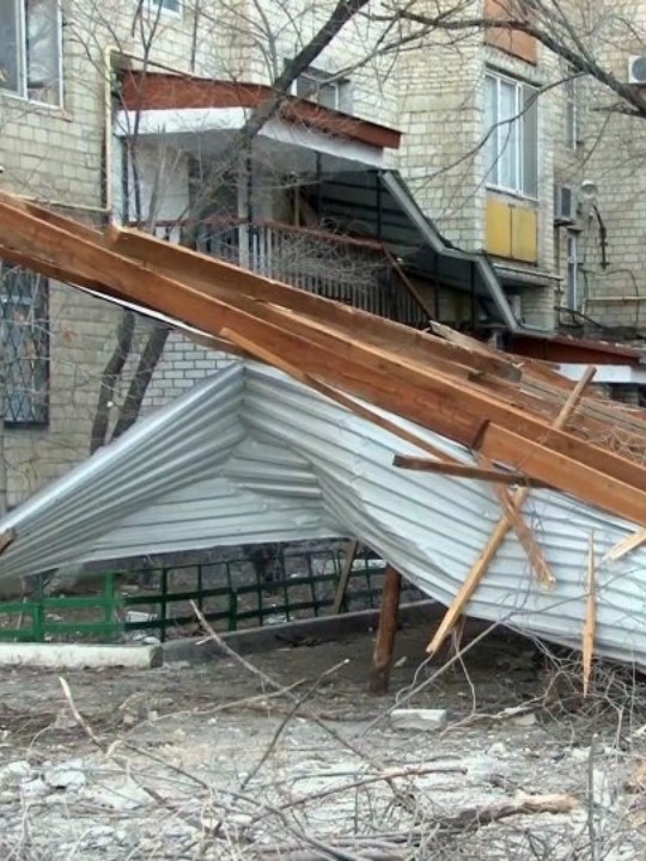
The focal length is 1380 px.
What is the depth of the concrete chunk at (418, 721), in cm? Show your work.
Edge pixels: (389, 719), (446, 720)
Real size ≈ 30.2 cm
Size in pixels = √((446 − 389)² + (720 − 719)²) = 57 px
Distance from the camera = focal length × real size ÷ size in pixels = 1380 × 30.2 ÷ 57 = 731.2 cm
